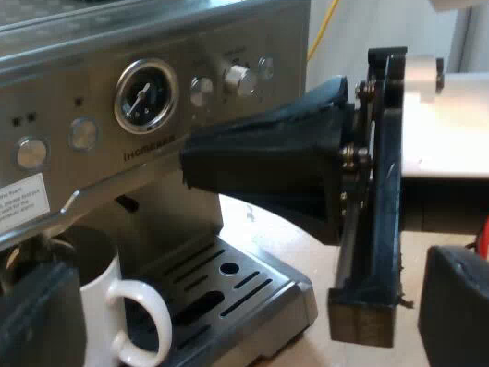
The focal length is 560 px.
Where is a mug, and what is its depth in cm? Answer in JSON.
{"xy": [85, 248], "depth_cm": 41.4}
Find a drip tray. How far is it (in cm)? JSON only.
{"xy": [238, 303], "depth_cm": 49.2}
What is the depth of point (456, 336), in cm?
10.5
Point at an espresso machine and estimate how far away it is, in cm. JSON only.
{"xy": [83, 56], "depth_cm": 28.6}
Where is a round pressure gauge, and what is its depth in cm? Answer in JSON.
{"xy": [147, 95], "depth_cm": 33.0}
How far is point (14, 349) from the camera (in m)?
0.09
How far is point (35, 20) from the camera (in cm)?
28.9
